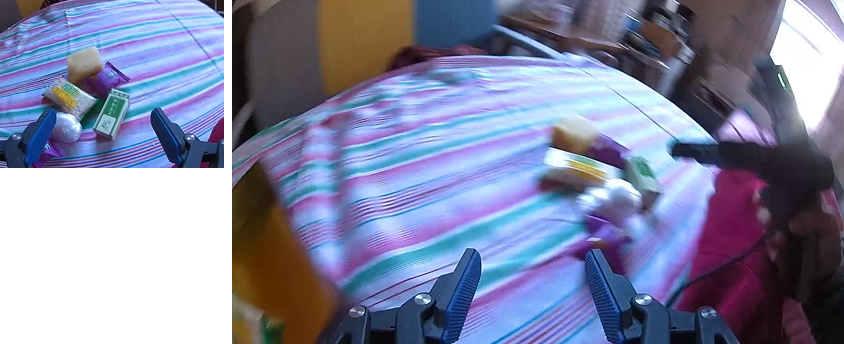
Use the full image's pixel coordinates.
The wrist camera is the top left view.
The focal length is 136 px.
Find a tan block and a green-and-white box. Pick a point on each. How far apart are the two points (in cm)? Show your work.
Tan block: pixel (84, 64), depth ≈ 24.8 cm
Green-and-white box: pixel (112, 117), depth ≈ 18.2 cm
Difference in the image plane ≈ 9.1 cm
Depth difference = 24.8 − 18.2 = 6.6 cm
Total distance = √(difference in the image plane² + depth difference²) = √(9.1² + 6.6²) = 11.2 cm
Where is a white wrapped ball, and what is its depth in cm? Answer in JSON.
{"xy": [66, 127], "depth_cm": 17.3}
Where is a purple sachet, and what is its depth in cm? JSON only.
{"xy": [107, 79], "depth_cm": 22.8}
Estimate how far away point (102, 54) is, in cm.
30.5
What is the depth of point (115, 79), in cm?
22.7
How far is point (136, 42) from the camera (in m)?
0.32
